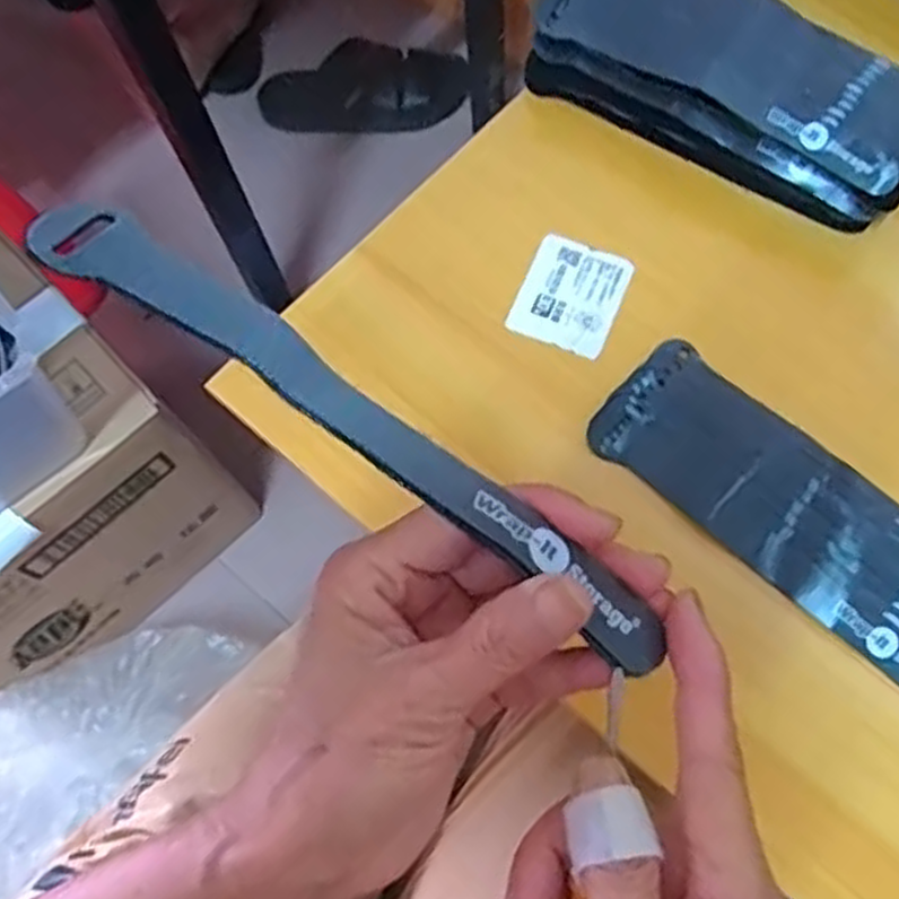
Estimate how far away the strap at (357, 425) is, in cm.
22.7
